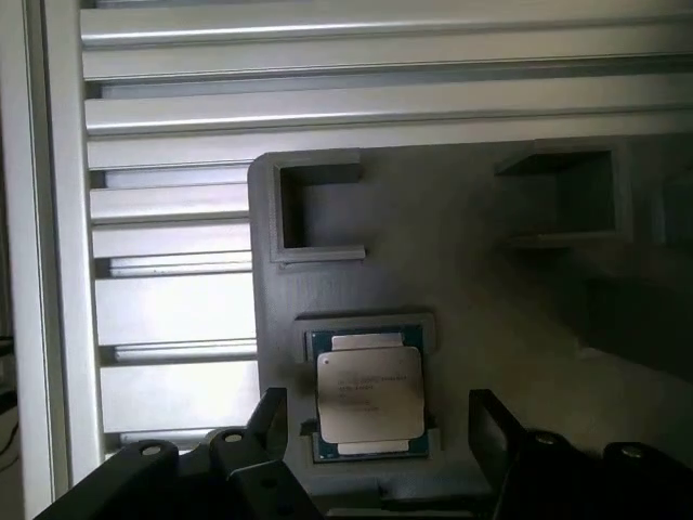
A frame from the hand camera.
* **Euclidean distance the cpu @ (368, 391) to the grey fixture plate @ (467, 283):** 2.4 in
* **lens-to-cpu @ (368, 391) distance:** 6.6 in
* **the grey fixture plate @ (467, 283) depth:** 7.2 in
* **distance camera to the point at (382, 180):** 7.2 in
* **farther target (the point at (237, 458), the point at (593, 111)):** the point at (593, 111)
* **the point at (584, 171) ↔ the point at (122, 398) distance:** 8.4 in
